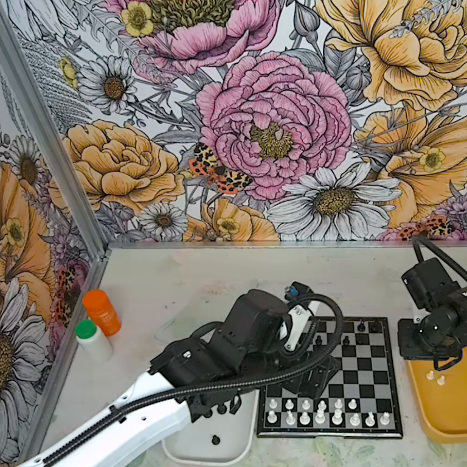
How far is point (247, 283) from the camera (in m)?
1.166
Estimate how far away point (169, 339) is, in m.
1.061
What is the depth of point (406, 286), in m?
0.734
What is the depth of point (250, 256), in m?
1.240
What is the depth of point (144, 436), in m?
0.471
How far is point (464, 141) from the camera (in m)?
1.057
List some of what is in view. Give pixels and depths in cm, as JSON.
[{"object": "orange bottle", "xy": [101, 309], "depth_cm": 100.3}, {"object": "white bottle green cap", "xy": [97, 347], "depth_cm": 97.1}]
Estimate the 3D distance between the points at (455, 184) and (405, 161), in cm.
15.2
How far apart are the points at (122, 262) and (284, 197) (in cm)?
46.3
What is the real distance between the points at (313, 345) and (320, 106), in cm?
52.1
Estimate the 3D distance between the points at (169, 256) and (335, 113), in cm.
56.9
